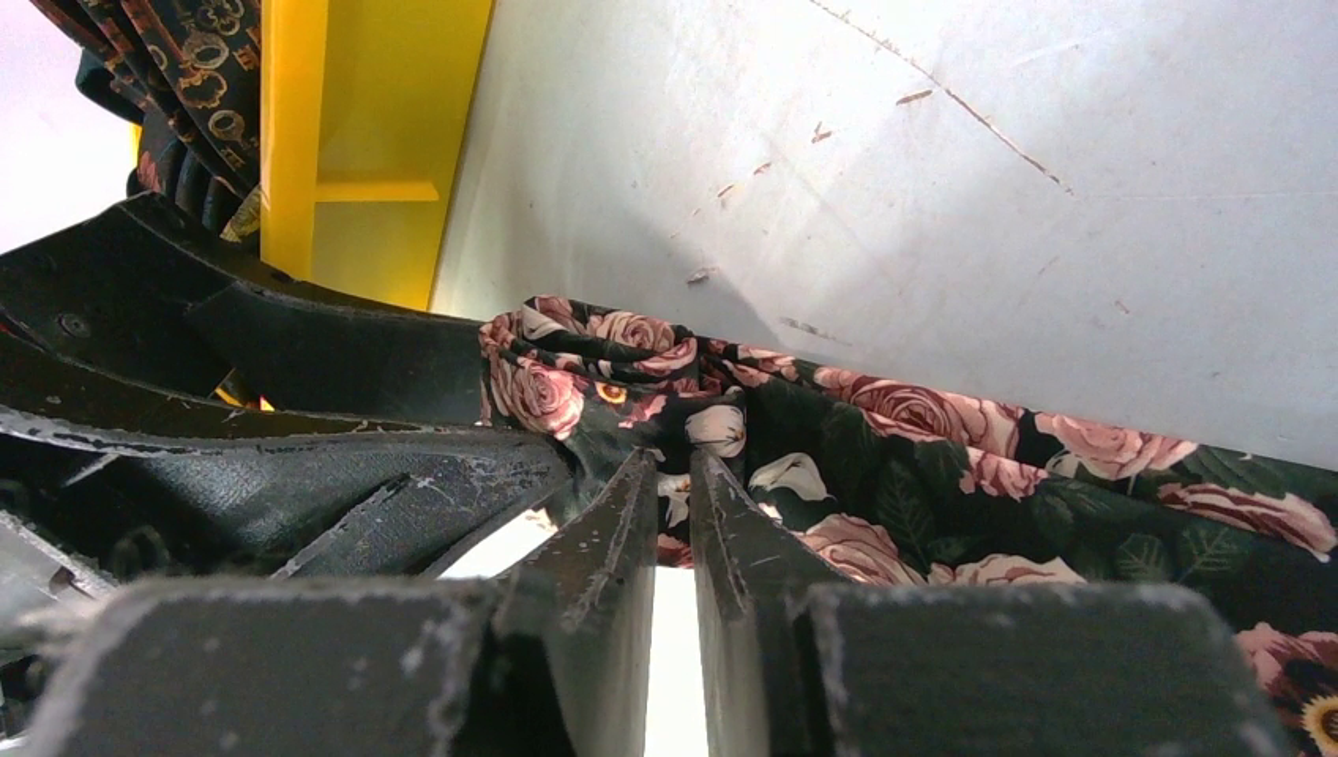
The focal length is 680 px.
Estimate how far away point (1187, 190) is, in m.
0.090
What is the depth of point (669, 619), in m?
0.197
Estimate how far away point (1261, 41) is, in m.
0.082
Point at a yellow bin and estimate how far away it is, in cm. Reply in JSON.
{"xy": [370, 62], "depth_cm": 18.2}
